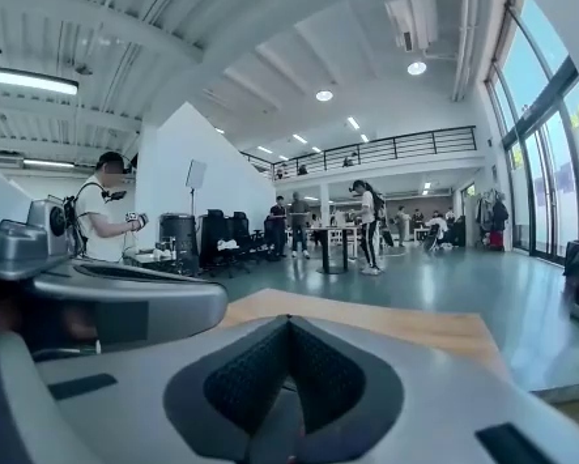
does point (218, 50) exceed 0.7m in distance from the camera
yes
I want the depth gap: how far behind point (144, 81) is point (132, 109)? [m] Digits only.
0.46
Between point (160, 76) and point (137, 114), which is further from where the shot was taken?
point (137, 114)
